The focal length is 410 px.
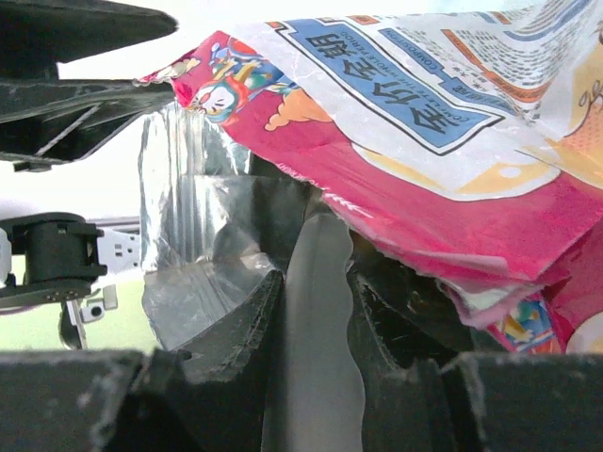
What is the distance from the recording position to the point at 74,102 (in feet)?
0.614

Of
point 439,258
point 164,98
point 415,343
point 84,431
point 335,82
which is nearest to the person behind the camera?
point 84,431

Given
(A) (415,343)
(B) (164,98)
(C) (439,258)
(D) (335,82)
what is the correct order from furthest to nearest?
(B) (164,98) → (D) (335,82) → (C) (439,258) → (A) (415,343)

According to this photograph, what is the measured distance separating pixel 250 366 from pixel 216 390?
0.022m

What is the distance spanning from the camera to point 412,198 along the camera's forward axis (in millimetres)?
113

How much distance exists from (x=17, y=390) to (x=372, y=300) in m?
0.082

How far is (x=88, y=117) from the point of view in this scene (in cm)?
21.0

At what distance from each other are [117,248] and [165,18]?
0.368 metres

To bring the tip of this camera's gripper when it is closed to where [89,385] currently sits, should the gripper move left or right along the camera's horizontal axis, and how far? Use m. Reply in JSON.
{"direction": "left", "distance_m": 0.022}

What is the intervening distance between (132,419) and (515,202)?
0.111 metres

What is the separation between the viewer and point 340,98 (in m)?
0.140

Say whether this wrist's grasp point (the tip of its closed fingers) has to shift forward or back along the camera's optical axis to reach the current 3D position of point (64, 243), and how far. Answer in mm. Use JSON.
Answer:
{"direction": "forward", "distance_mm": 319}

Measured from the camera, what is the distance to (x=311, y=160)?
124 mm

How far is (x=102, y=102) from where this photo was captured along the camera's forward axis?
0.196 meters

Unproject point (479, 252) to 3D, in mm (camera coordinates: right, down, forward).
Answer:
(46, 7, 103)

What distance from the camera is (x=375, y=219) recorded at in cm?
10.8

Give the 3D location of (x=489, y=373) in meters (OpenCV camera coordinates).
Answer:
(0.015, 0.012, 0.032)

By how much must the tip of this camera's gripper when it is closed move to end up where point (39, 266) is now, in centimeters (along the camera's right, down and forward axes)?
(-29.1, 2.6, 30.1)

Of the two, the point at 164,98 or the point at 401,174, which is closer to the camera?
the point at 401,174

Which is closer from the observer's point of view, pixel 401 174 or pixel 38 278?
pixel 401 174

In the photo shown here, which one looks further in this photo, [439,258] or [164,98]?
[164,98]

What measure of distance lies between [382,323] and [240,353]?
0.109ft

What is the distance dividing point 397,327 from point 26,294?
0.474 metres

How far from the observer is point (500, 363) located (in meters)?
0.032

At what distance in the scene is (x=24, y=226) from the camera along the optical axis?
18.36 inches

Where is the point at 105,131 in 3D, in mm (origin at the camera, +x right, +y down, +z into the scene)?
(-106, -51, 222)

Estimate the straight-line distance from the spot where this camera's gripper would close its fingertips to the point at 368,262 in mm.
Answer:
20
